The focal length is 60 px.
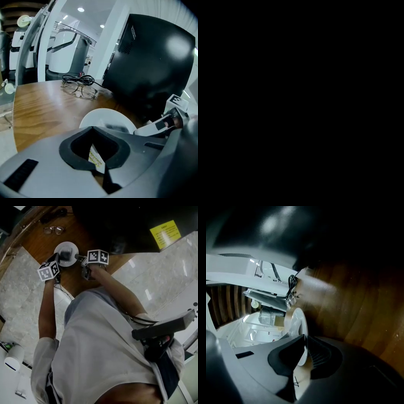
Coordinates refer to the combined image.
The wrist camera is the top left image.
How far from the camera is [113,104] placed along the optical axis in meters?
0.260

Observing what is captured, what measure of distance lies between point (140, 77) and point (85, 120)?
266mm

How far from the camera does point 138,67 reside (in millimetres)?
211

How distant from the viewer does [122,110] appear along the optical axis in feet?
0.804

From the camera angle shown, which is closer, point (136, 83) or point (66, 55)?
point (136, 83)

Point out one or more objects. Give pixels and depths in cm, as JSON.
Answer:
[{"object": "plate", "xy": [103, 118], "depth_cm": 16.4}]

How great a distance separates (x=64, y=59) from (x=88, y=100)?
1.120 meters

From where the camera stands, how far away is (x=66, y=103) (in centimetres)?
16.3

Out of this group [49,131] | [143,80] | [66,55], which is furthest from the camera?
[66,55]

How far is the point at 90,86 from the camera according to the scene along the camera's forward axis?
0.322 m

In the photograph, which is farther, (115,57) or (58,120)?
(115,57)

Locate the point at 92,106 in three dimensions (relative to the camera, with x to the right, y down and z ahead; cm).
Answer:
(-2.3, 2.7, 19.7)

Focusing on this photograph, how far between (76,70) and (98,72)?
1.633 ft

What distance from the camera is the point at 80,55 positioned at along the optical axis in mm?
998

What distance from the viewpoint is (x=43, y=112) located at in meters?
0.106

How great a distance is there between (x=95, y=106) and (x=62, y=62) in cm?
115.0

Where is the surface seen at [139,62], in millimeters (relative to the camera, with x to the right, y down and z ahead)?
(173, -151, 203)

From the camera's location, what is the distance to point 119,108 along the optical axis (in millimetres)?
251
